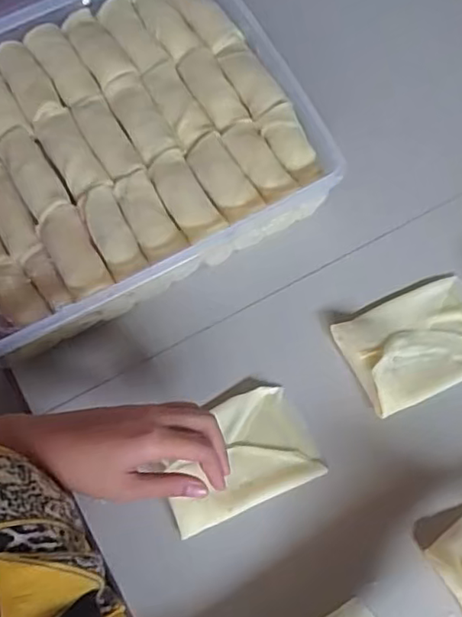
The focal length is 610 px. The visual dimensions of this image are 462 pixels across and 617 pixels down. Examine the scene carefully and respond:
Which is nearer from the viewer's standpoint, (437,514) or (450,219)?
(437,514)

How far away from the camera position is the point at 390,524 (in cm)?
48.9

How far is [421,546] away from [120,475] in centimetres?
25.7

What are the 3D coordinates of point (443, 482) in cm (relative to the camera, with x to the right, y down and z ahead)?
(18.2, 14.8, 50.0)

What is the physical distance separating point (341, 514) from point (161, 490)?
0.171m

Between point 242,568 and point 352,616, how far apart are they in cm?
9.6

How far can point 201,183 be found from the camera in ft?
1.816

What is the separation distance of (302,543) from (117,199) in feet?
1.094

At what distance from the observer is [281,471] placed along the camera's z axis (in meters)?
0.502

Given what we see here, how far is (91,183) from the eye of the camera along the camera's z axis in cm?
55.2

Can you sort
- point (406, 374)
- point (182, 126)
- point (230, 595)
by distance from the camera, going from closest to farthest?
point (230, 595), point (406, 374), point (182, 126)

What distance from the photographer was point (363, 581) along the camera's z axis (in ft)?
1.541

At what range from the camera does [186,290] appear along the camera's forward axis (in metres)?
0.563

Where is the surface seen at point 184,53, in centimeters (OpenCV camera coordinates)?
(-4.2, -23.4, 60.7)

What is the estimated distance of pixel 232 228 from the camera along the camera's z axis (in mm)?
524

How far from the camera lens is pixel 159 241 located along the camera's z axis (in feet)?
1.721

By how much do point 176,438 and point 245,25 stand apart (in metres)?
0.420

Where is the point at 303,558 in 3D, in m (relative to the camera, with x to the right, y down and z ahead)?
(0.060, 0.207, 0.482)

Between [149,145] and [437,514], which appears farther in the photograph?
[149,145]

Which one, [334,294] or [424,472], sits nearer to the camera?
[424,472]

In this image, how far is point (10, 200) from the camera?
1.894ft

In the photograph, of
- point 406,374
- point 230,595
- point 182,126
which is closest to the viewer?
point 230,595

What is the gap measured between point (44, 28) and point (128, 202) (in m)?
0.203
